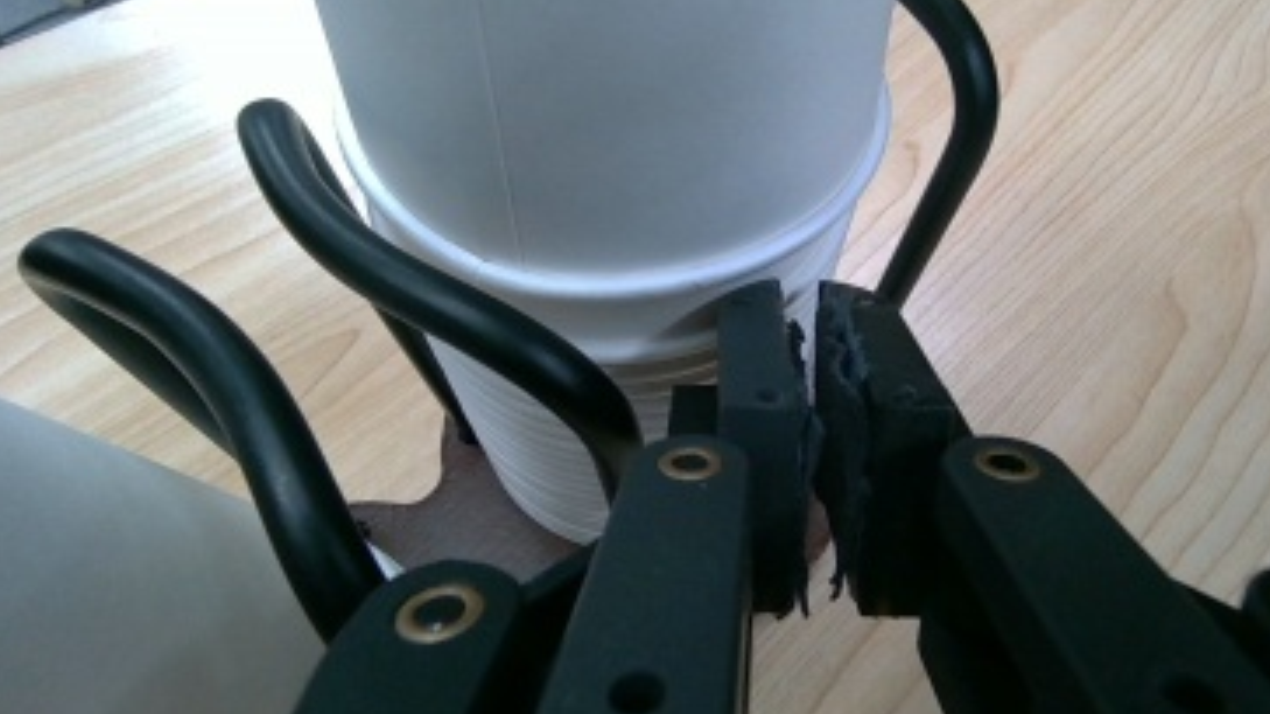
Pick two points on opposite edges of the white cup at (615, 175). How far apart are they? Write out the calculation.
Real size ≈ 5.9 cm
Endpoints: (358, 175), (869, 175)
Size in pixels = 869 − 358 = 511 px
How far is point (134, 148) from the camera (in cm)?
24.9
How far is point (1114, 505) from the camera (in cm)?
20.7
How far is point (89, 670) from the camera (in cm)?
6.1
